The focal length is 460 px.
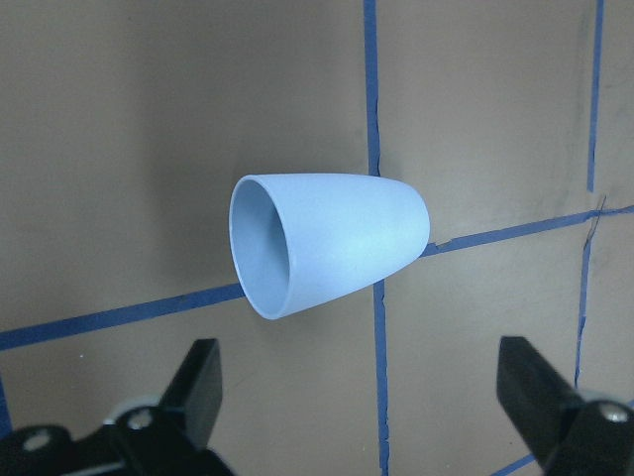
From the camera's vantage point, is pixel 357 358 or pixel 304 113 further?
pixel 357 358

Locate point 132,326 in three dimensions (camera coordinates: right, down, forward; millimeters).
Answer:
(-112, 52, 268)

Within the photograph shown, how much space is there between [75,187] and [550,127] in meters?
0.368

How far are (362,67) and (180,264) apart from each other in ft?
0.566

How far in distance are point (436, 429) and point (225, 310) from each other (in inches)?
8.82

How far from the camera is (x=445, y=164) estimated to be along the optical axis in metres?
0.354

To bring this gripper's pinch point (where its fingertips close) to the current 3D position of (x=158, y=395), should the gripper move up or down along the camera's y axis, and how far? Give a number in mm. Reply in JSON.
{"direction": "down", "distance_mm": 58}

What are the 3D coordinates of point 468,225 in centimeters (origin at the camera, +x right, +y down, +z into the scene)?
(11.6, -0.9, 37.5)

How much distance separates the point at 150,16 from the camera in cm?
24.6

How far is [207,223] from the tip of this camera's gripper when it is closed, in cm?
15.2

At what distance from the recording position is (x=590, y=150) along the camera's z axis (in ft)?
1.413

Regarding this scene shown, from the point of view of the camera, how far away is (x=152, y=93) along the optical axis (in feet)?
0.830

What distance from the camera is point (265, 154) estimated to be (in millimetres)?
288

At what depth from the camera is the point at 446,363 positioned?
0.389 m

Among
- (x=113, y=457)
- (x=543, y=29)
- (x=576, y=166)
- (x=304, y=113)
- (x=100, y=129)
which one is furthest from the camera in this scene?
(x=576, y=166)

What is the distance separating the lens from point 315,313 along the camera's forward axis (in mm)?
323

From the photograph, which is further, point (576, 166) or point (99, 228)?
point (576, 166)

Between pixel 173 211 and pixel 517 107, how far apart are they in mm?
284

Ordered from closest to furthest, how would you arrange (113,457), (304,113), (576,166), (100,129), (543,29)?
(113,457) → (100,129) → (304,113) → (543,29) → (576,166)

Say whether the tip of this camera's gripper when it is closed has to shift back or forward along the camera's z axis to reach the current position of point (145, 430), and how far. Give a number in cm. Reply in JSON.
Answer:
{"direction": "back", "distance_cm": 6.3}

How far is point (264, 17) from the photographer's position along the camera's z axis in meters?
0.273

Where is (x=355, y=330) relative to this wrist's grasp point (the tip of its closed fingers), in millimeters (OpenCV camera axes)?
(11, 31, 181)

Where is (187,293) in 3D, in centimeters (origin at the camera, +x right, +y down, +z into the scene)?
(-8.3, 3.4, 28.0)

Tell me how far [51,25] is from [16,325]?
15.4 centimetres

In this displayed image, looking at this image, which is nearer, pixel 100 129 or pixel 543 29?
pixel 100 129

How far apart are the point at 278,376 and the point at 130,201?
151 mm

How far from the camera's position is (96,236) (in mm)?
252
